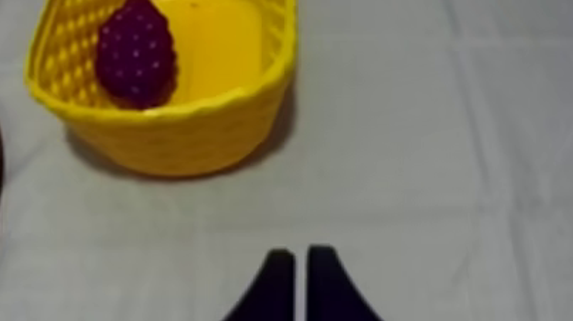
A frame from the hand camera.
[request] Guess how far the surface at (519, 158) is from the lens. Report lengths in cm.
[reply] approx. 41.8 centimeters
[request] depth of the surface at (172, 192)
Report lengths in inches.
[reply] approx. 15.9 inches
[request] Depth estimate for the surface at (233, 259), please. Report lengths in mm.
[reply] approx. 379 millimeters
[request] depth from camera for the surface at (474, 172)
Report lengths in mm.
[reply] approx. 412 millimeters
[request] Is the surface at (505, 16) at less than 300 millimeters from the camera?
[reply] no
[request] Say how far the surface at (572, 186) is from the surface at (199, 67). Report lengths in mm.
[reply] approx. 324 millimeters
